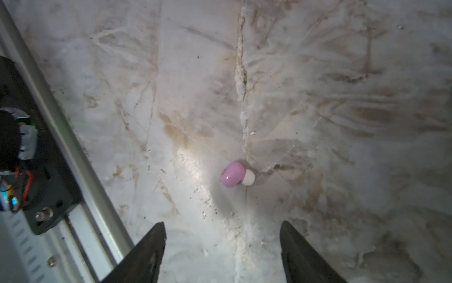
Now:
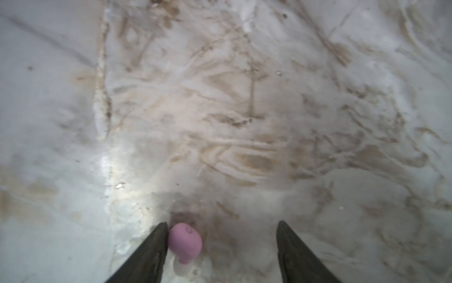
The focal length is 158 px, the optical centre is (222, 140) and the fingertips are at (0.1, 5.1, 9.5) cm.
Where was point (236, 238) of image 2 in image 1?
[351, 182]
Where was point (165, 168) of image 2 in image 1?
[286, 120]
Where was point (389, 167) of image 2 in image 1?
out of view
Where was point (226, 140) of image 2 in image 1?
[341, 96]
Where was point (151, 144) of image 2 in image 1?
[275, 102]
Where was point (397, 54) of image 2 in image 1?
out of view
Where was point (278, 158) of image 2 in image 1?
[399, 110]
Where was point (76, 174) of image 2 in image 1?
[224, 124]
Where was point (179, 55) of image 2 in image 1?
[298, 29]
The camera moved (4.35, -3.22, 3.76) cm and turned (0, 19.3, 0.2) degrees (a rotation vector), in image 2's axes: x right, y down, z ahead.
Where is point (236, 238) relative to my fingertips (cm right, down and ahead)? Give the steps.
Match in image 1: (351, 182)
Lens distortion: small
With the camera's turn undone = (351, 182) rotated by (0, -19.3, -0.2) degrees = (279, 174)
Parallax in y = 174 − 238 = -64 px
Pixels from centre = 174 − 140 = 34 px
Depth = (focal length × move down − pixels from centre × move ahead) / parallax = (158 × (-3.22) − 34 × 3.76) / (-64) = (-508.76 − 127.84) / (-64) = -636.6 / (-64) = 9.9 cm
Right of the camera ≈ 0.8 cm
Down from the camera ≈ 5.7 cm
Offset = (right, down, depth) − fingertips = (0.8, 5.7, 9.9) − (0.1, 5.1, 9.5) = (0.7, 0.6, 0.4) cm
Is that point where the fingertips would close? yes
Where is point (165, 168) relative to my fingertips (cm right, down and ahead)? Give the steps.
Match in image 1: (286, 120)
Lens distortion: small
With the camera's turn undone = (286, 120) rotated by (0, -19.3, -0.2) degrees = (230, 121)
Parallax in x = 230 − 165 = 65 px
Pixels from centre = 230 − 222 = 8 px
Depth = (focal length × move right − pixels from centre × move ahead) / parallax = (158 × 4.35 − 8 × 3.76) / 65 = (687.3 − 30.08) / 65 = 657.22 / 65 = 10.1 cm
Right of the camera = (x − centre x) × depth / focal length = (165 − 222) × 10.1 / 158 = -3.6 cm
Down from the camera = (y − centre y) × depth / focal length = (168 − 140) × 10.1 / 158 = 1.8 cm
Offset = (right, down, depth) − fingertips = (-3.6, 1.8, 10.1) − (0.1, 5.1, 9.5) = (-3.7, -3.3, 0.6) cm
Is that point where the fingertips would close? no
